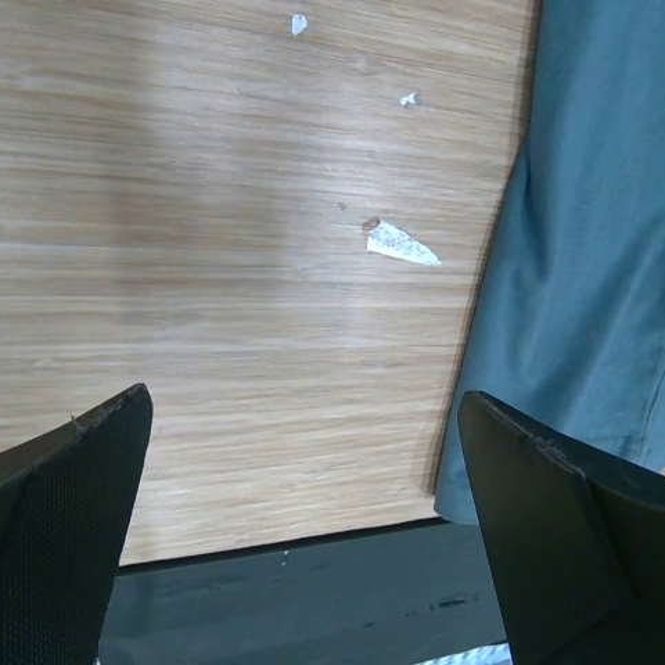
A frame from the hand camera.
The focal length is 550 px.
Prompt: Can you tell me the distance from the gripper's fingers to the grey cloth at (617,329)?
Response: 18.2 centimetres

